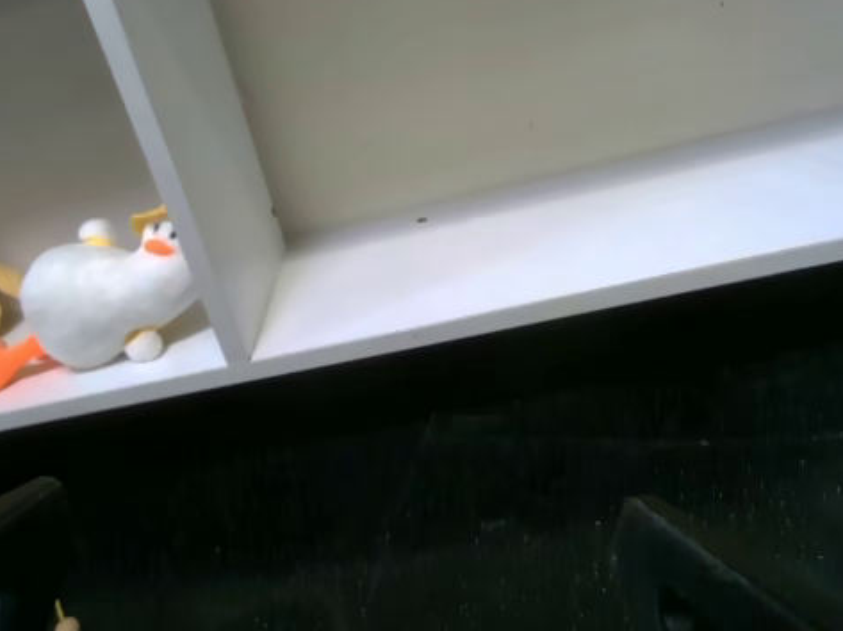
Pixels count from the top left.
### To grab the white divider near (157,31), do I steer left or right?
left

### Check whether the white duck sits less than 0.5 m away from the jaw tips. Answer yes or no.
yes

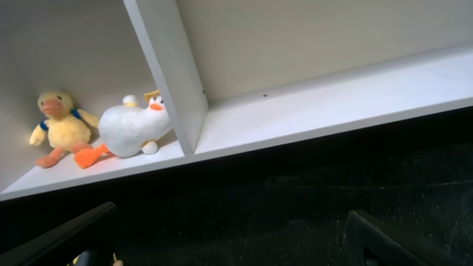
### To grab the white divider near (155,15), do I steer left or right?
left

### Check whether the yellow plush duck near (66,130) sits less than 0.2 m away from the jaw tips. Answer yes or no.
no

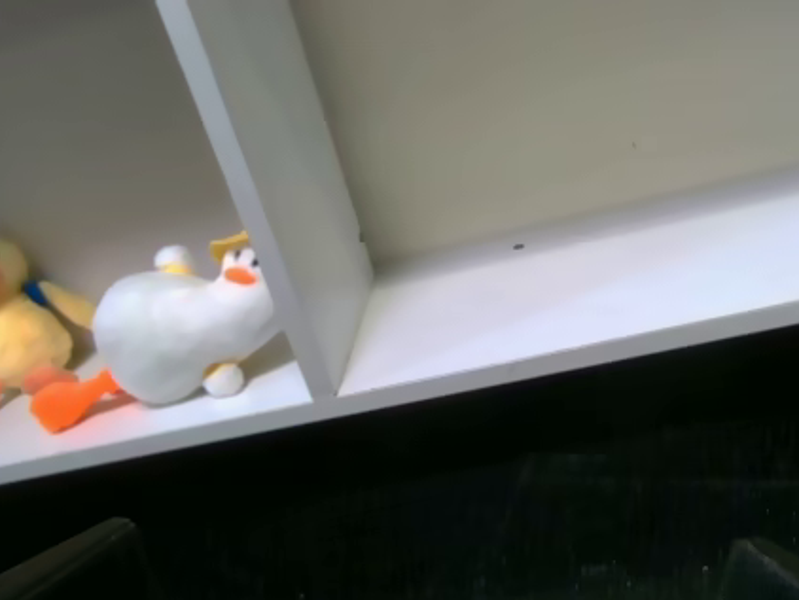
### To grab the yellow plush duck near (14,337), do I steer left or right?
left

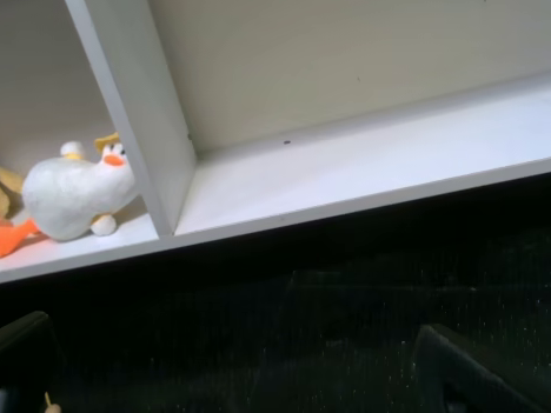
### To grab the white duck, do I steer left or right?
left

